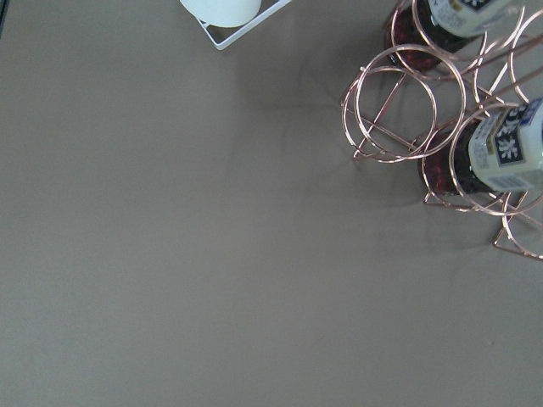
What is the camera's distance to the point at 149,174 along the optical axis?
1.321ft

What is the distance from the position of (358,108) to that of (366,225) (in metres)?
0.12

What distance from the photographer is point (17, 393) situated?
16.36 inches

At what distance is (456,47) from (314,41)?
0.13 m

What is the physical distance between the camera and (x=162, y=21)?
396 mm

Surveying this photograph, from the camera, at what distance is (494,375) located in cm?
41.3

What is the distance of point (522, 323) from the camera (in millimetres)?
410

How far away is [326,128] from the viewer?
400 mm

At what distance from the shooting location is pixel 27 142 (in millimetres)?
401

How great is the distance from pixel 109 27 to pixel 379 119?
0.29 metres

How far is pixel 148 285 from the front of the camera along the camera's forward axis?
409mm

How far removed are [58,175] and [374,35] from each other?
0.35 metres

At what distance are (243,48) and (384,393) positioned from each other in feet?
1.26

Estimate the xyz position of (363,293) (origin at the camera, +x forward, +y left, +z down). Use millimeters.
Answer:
(408, -95, 91)

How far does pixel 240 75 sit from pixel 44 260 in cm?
27.7

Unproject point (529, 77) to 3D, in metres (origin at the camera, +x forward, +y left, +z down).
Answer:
(0.398, -0.261, -0.130)

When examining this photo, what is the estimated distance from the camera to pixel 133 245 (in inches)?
16.00

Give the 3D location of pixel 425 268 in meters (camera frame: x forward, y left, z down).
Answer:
(0.407, -0.158, 0.065)
